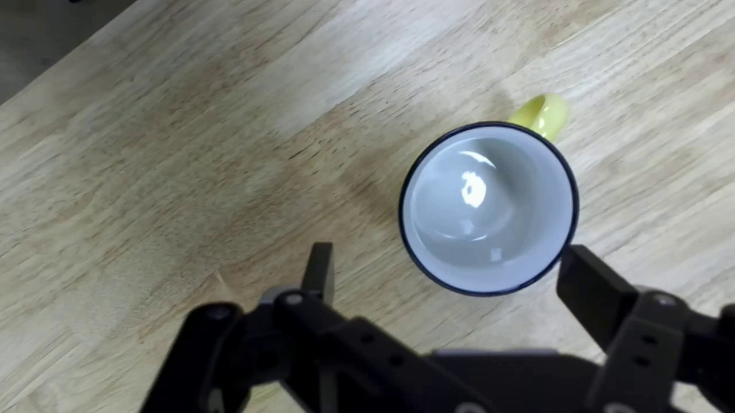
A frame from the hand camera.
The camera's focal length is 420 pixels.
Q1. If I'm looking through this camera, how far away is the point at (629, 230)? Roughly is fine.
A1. 31 cm

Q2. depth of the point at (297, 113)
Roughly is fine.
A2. 30 cm

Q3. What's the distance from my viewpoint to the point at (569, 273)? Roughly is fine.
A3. 15 cm

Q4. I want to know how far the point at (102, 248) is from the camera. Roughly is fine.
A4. 32 cm

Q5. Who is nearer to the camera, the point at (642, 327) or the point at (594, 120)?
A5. the point at (642, 327)

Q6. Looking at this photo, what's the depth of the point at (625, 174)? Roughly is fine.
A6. 31 cm

